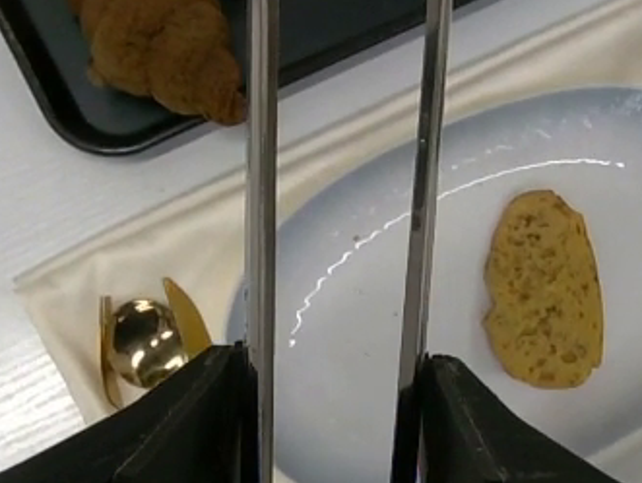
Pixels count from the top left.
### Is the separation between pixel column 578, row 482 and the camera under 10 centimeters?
yes

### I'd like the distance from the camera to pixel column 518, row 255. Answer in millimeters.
approximately 411 millimeters

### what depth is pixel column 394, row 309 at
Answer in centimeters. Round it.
approximately 42 centimeters

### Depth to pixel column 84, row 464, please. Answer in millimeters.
approximately 90 millimeters

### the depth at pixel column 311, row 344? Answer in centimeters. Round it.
approximately 40 centimeters

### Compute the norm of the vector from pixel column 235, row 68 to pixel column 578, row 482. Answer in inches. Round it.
approximately 13 inches

